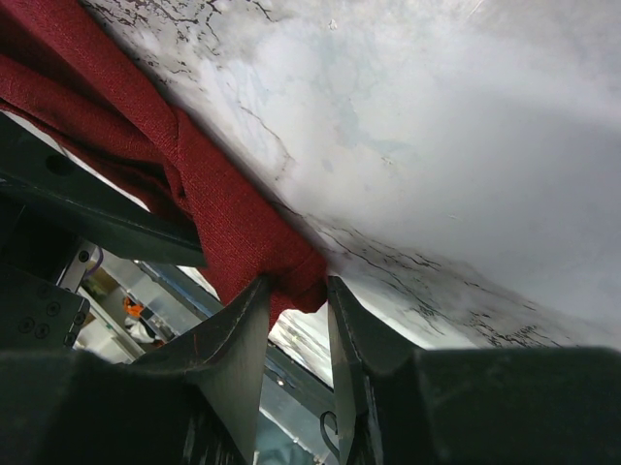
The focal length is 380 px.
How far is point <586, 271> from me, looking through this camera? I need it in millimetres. approx. 81 mm
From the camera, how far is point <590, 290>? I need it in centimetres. approx. 8.3 cm
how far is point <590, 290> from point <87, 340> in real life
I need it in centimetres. approx. 253.2 cm
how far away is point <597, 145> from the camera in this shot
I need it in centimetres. approx. 6.3 cm
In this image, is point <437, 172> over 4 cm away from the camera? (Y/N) Y
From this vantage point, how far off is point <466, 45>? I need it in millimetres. approx. 65 mm
